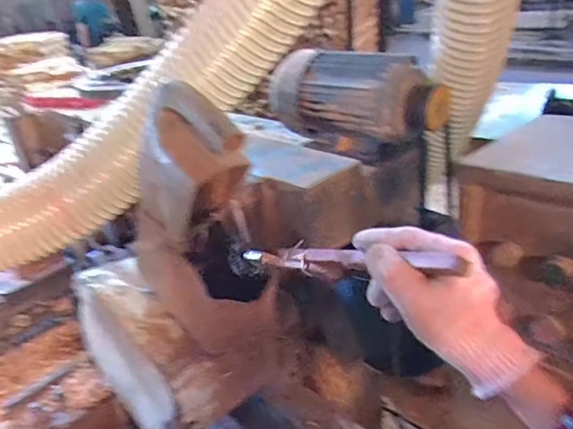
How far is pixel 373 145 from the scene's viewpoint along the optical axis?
90.4 centimetres

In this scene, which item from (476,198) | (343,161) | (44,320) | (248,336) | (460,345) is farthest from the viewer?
(44,320)

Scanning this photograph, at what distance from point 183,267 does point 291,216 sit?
21.8 cm

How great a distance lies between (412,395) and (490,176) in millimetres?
785

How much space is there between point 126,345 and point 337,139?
1.798ft

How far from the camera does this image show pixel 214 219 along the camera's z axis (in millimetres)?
649

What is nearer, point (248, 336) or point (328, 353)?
point (248, 336)

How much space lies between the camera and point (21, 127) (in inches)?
58.41

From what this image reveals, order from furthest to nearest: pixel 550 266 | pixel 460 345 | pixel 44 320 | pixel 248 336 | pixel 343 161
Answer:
1. pixel 44 320
2. pixel 343 161
3. pixel 248 336
4. pixel 550 266
5. pixel 460 345

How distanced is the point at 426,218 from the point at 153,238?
543 mm

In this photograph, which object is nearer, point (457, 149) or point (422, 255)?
point (422, 255)

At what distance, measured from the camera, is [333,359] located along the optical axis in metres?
1.075

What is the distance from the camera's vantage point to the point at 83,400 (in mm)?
835

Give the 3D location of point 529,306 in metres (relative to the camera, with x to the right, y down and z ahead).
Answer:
(0.278, 0.106, 0.543)

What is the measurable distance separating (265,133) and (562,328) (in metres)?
0.955

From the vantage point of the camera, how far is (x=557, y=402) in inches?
13.13

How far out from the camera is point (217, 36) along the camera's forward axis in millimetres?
635

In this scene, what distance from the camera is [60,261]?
1049 millimetres

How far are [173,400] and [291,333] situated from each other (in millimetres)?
396

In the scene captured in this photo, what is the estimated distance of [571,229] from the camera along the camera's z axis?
0.498 meters

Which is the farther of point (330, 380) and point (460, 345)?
point (330, 380)

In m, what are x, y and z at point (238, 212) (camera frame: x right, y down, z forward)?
(-0.076, -0.002, 0.757)

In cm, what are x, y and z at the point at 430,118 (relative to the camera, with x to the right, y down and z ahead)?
(26.2, -17.3, 86.9)
